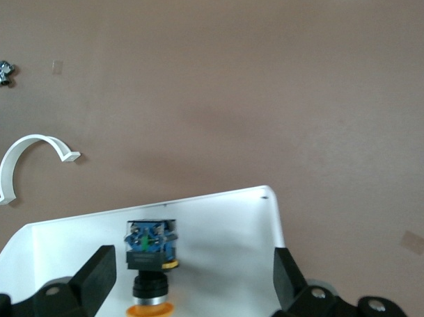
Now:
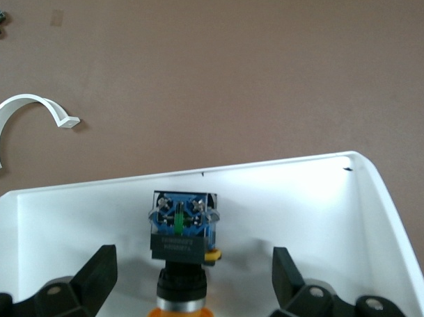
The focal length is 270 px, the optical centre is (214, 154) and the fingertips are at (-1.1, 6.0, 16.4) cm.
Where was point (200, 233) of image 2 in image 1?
[158, 249]
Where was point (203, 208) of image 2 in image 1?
[161, 232]
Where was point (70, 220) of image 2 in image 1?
[72, 244]
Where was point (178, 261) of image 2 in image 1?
[145, 269]
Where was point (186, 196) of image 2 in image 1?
[149, 224]
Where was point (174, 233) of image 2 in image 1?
[142, 250]
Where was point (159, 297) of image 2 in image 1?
[134, 296]
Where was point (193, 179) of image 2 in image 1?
[159, 209]
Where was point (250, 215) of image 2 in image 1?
[199, 233]
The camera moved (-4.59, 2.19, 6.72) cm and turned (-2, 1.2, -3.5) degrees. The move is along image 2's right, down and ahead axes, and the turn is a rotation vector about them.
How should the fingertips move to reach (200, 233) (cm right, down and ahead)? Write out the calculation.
Match in image 1: (158, 249)
Lens distortion: small
With the camera's turn undone = (158, 249) rotated by (2, -1.2, 3.5) degrees = (147, 235)
Parallax in x = 147 - 200 = -53 px
Pixels from centre = 147 - 214 = -67 px
Depth = (focal length * move right - pixels from centre * move ahead) / parallax = (270 * (-4.59) - (-67) * 6.72) / (-53) = (-1239.3 - (-450.24)) / (-53) = -789.06 / (-53) = 14.9 cm
Right of the camera = (x - centre x) * depth / focal length = (200 - 214) * 14.9 / 270 = -0.8 cm
Down from the camera = (y - centre y) * depth / focal length = (233 - 154) * 14.9 / 270 = 4.4 cm
From the fingertips = (right, down, depth) - fingertips = (-0.8, 4.4, 14.9) - (-1.1, 6.0, 16.4) = (0.3, -1.6, -1.5) cm
Would closing now pinch that exact spot? maybe
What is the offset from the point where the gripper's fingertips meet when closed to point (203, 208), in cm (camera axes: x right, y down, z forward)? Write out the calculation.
Match in image 1: (161, 232)
Lens distortion: small
With the camera's turn undone = (161, 232) rotated by (2, -1.2, 3.5) degrees = (151, 219)
Parallax in x = 151 - 203 = -52 px
Pixels from centre = 151 - 214 = -63 px
Depth = (focal length * move right - pixels from centre * move ahead) / parallax = (270 * (-4.59) - (-63) * 6.72) / (-52) = (-1239.3 - (-423.36)) / (-52) = -815.94 / (-52) = 15.7 cm
Right of the camera = (x - centre x) * depth / focal length = (203 - 214) * 15.7 / 270 = -0.6 cm
Down from the camera = (y - centre y) * depth / focal length = (208 - 154) * 15.7 / 270 = 3.1 cm
From the fingertips = (right, down, depth) - fingertips = (-0.6, 3.1, 15.7) - (-1.1, 6.0, 16.4) = (0.5, -2.9, -0.7) cm
Would closing now pinch that exact spot? no
